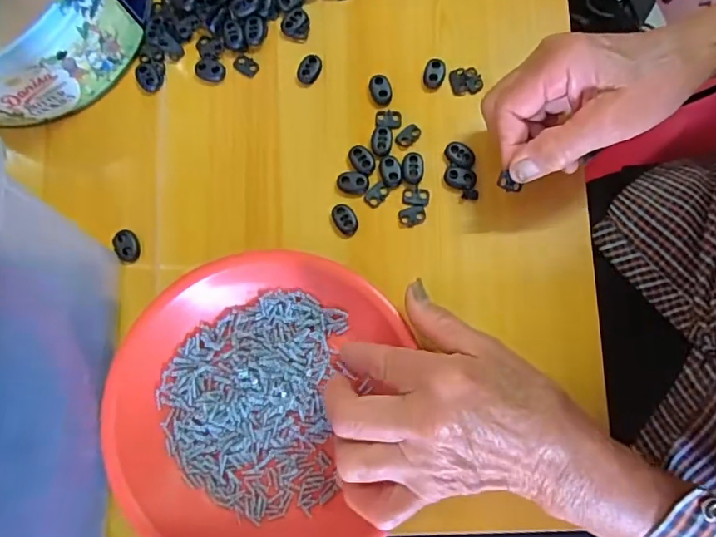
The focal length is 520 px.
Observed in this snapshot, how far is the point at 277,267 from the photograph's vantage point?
0.339m

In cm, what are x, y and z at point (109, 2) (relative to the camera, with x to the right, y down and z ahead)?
(-16.0, -17.2, 34.7)

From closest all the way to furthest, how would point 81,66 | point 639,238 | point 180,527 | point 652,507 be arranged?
point 652,507 < point 180,527 < point 81,66 < point 639,238

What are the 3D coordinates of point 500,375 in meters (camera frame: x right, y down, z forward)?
(0.075, 0.057, 0.270)

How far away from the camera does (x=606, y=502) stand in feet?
0.858

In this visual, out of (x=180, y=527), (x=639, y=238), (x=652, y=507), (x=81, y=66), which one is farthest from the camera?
(x=639, y=238)

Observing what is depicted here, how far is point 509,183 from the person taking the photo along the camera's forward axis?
12.40 inches

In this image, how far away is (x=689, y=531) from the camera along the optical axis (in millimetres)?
253

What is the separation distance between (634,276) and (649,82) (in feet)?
0.572

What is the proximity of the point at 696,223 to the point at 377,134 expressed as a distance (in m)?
0.251

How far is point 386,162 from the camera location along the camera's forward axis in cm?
36.1

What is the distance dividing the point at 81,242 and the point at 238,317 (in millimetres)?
112

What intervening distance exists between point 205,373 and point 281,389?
0.167 feet

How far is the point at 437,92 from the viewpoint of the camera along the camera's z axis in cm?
37.0

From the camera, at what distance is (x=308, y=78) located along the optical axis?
1.236ft

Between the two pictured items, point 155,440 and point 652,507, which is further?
point 155,440

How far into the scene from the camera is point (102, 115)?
1.279 ft

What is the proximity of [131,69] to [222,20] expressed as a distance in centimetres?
7.4

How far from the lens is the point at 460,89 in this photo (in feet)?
1.211

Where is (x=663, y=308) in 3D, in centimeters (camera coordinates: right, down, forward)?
(23.6, 3.1, 38.7)

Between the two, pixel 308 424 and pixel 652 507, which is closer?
pixel 652 507

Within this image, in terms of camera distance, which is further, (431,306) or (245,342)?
(245,342)

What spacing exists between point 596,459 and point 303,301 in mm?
195
